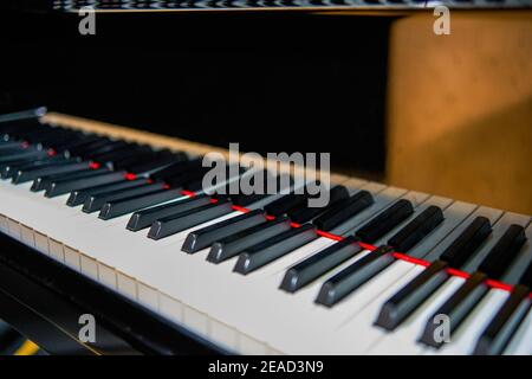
the white piano key at (415, 323) z distance from camera: 498 millimetres
